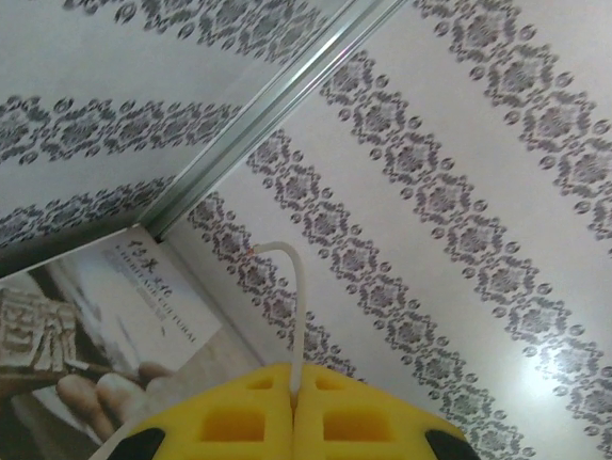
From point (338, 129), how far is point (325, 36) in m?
0.105

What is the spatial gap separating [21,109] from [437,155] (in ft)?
1.306

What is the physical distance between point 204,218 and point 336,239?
198mm

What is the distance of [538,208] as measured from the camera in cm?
46.2

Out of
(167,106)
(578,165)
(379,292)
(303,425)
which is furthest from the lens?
(379,292)

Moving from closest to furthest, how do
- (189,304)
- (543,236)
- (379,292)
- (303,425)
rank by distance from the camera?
(303,425) → (543,236) → (189,304) → (379,292)

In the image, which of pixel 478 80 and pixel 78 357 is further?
pixel 478 80

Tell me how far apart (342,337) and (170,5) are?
1.494ft

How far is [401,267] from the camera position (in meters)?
0.529

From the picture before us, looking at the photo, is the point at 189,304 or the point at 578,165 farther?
the point at 189,304

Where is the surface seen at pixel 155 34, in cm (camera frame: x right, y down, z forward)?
(-10.0, -12.9, 27.3)

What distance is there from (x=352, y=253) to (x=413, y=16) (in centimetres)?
28.0

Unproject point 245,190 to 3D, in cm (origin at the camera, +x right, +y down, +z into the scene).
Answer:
(-8.2, -5.4, 57.1)

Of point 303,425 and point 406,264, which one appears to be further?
point 406,264

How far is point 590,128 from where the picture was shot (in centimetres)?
42.8

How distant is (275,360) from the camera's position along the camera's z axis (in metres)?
0.628

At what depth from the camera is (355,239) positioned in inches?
21.24

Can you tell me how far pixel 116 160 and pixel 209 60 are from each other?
0.438ft

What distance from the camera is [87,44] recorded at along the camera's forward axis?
0.238m

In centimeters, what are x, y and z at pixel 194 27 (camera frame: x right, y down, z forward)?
(-8.0, -14.4, 29.5)

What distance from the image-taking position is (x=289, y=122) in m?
0.525

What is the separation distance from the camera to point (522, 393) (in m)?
0.521

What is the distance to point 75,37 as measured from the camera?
8.95 inches
